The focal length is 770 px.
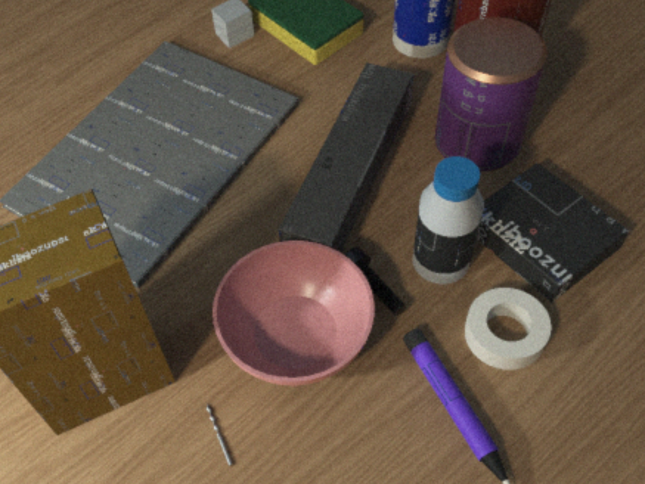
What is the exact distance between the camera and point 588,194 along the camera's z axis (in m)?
0.664

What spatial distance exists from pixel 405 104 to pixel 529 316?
228 mm

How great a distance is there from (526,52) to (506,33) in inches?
0.98

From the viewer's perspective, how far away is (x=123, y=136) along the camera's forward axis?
70.4cm

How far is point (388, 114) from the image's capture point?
2.193 feet

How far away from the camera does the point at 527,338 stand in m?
0.568

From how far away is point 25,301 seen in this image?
0.420m

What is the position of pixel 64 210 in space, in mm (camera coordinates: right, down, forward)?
(-156, -19, 454)

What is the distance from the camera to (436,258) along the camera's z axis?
591mm

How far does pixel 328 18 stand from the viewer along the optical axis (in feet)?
2.499

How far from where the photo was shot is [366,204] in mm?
664

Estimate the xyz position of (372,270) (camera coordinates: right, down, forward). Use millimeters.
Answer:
(38, 22, 608)

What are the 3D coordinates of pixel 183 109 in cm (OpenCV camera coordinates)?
(-13.1, -12.5, 72.1)

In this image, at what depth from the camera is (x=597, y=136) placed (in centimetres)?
70.0
